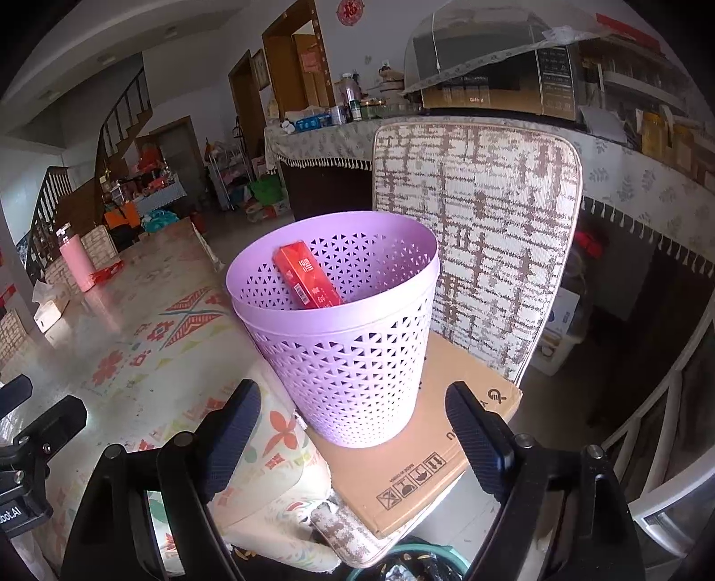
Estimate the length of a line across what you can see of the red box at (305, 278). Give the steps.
Real size ~ 4.3 cm
Edge pixels: (291, 288), (321, 268)
Apparent size = sqrt((321 - 291)**2 + (288 - 268)**2) = 36 px
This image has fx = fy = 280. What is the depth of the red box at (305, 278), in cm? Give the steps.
Distance = focal length * real size / apparent size = 280 * 4.3 / 36 = 33.4 cm
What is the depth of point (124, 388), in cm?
18.0
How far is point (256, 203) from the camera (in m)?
2.95
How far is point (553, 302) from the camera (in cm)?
35.1
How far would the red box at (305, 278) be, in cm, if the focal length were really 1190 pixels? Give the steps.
Distance = focal length * real size / apparent size = 1190 * 4.3 / 36 = 142.1 cm
